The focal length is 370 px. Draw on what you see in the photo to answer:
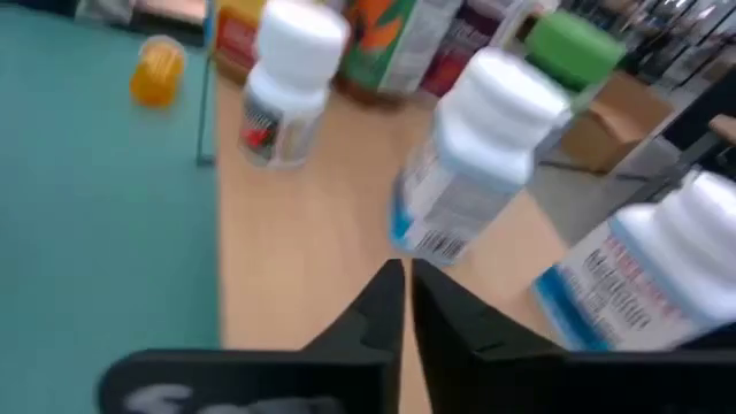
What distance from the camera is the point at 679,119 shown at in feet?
11.590

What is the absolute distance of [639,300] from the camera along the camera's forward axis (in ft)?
0.448

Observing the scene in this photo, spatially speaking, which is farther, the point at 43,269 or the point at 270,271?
the point at 43,269

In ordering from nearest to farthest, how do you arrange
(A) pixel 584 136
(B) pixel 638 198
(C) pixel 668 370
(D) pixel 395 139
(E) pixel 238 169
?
(C) pixel 668 370
(E) pixel 238 169
(D) pixel 395 139
(B) pixel 638 198
(A) pixel 584 136

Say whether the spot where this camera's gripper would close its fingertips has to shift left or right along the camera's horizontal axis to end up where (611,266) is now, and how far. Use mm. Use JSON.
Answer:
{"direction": "right", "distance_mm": 85}

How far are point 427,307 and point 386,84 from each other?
0.180 m

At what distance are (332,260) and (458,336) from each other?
9.8cm

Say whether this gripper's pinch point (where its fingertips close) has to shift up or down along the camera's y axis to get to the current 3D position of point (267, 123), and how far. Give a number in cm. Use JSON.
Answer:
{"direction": "up", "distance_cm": 5.5}

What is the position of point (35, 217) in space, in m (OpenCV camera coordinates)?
(-0.245, 0.006, 0.270)

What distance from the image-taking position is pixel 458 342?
2.52 inches

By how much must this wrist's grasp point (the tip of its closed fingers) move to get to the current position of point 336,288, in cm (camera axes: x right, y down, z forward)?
(-2.4, 1.3, 4.0)

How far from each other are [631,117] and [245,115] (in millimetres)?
3781

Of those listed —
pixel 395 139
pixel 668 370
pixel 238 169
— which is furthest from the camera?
pixel 395 139

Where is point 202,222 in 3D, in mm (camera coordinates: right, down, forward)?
(-143, 11, 320)

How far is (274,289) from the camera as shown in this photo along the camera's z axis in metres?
0.137

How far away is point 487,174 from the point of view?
5.40 inches

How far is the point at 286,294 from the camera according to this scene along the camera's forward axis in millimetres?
138

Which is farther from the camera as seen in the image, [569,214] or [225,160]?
[569,214]

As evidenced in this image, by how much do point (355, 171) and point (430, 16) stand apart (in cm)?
9.8

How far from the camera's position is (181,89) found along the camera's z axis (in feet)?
1.382

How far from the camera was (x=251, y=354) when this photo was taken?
0.035m

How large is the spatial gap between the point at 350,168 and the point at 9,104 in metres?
0.338

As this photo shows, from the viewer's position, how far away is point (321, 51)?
0.466 feet

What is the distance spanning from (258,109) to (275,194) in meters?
0.038

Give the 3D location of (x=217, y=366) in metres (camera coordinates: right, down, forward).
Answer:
(-0.014, 0.015, 0.035)

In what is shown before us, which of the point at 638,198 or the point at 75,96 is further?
the point at 638,198

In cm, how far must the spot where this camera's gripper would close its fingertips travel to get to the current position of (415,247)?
6.1
